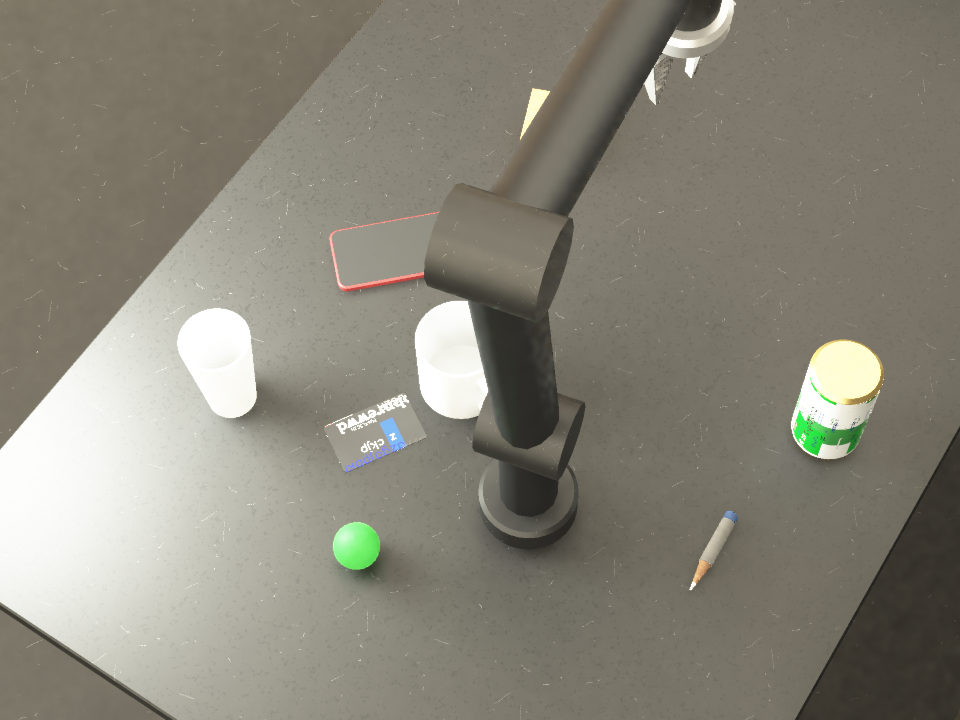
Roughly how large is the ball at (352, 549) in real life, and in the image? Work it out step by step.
Actual size ~ 4.1 cm
Opposite edges: (340, 562), (372, 529)
Size in pixels = sqrt((372 - 340)**2 + (562 - 529)**2) = 46 px
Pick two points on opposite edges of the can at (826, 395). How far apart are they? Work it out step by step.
Actual size ~ 6.4 cm
Opposite edges: (802, 386), (870, 413)
Size in pixels = sqrt((870 - 802)**2 + (413 - 386)**2) = 73 px
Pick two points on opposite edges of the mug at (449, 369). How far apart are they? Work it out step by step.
Actual size ~ 11.0 cm
Opposite edges: (435, 307), (460, 418)
Size in pixels = sqrt((460 - 435)**2 + (418 - 307)**2) = 114 px
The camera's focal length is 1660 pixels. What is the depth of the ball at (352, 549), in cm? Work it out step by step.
Distance from the camera = focal length * actual size / size in pixels = 1660 * 4.1 / 46 = 148.0 cm
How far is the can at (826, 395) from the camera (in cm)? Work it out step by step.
Distance from the camera = focal length * actual size / size in pixels = 1660 * 6.4 / 73 = 145.5 cm
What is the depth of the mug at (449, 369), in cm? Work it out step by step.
Distance from the camera = focal length * actual size / size in pixels = 1660 * 11.0 / 114 = 160.2 cm
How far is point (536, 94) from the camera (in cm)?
173.8
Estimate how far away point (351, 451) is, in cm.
158.4
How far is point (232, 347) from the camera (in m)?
1.580
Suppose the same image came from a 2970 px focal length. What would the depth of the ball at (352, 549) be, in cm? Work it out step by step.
Distance from the camera = focal length * actual size / size in pixels = 2970 * 4.1 / 46 = 264.7 cm
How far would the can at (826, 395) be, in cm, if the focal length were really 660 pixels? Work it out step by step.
Distance from the camera = focal length * actual size / size in pixels = 660 * 6.4 / 73 = 57.9 cm
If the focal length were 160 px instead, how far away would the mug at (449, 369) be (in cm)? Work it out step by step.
Distance from the camera = focal length * actual size / size in pixels = 160 * 11.0 / 114 = 15.4 cm
